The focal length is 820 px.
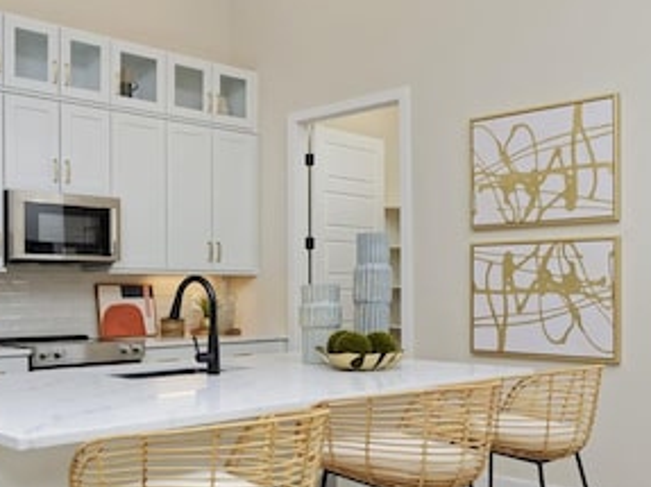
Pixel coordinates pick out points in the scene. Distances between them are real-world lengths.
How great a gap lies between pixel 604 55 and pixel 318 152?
202cm

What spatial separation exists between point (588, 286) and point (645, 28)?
1247mm

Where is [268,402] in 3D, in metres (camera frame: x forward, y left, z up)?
(2.15, 0.15, -0.42)

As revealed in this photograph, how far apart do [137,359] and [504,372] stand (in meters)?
2.25

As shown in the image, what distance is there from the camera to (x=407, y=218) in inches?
194

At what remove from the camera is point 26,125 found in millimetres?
4510

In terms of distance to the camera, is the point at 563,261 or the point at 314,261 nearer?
the point at 563,261

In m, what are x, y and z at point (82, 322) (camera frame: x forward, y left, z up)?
(5.08, 1.56, -0.51)

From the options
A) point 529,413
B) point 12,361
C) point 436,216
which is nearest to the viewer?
point 529,413

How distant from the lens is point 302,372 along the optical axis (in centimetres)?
285

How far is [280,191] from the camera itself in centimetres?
569

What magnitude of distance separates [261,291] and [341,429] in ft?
10.7

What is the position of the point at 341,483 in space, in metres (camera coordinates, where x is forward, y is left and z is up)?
(2.77, -0.05, -0.82)

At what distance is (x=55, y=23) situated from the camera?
5016 mm

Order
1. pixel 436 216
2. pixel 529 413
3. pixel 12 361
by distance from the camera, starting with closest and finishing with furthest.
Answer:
1. pixel 529 413
2. pixel 12 361
3. pixel 436 216

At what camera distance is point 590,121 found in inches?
168

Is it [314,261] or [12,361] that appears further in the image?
[314,261]

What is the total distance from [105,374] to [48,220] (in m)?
2.08

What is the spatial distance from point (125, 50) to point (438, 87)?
1910 millimetres

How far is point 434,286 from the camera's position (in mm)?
4793

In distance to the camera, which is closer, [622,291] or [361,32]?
[622,291]

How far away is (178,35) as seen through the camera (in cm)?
580

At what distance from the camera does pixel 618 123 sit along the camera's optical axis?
4193 mm
